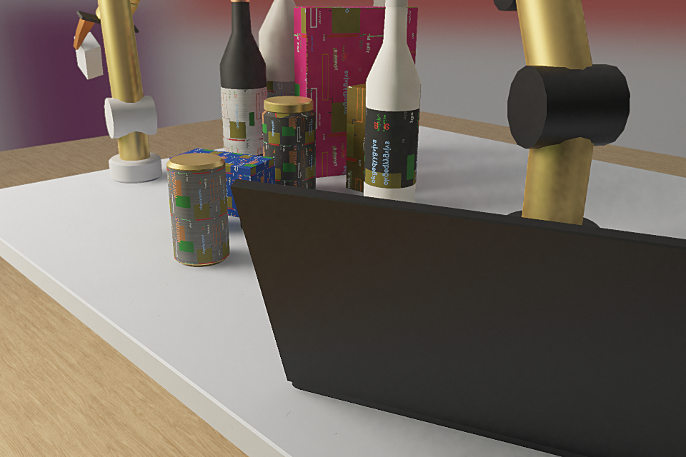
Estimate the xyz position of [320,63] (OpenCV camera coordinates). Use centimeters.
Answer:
(-3.6, -26.6, 107.0)

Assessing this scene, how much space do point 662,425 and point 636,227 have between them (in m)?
0.564

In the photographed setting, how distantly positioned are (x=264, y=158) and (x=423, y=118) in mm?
5472

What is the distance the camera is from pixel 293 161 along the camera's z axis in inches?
39.18

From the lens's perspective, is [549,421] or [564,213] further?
[564,213]

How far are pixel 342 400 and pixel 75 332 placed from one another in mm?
2102

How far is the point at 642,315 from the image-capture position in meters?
0.358

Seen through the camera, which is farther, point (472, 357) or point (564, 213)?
point (564, 213)

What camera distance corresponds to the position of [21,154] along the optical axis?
15.778ft

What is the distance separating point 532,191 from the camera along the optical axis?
79.0cm

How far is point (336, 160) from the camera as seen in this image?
113.7 cm

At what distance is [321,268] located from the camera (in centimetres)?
43.3

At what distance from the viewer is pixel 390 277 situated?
413mm

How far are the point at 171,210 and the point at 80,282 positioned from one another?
126 millimetres

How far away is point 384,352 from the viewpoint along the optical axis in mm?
466

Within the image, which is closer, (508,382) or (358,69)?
(508,382)

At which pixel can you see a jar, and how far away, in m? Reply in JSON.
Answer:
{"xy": [291, 139], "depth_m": 0.983}

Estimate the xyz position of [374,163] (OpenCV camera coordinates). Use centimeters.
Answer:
(4.4, -9.3, 93.8)
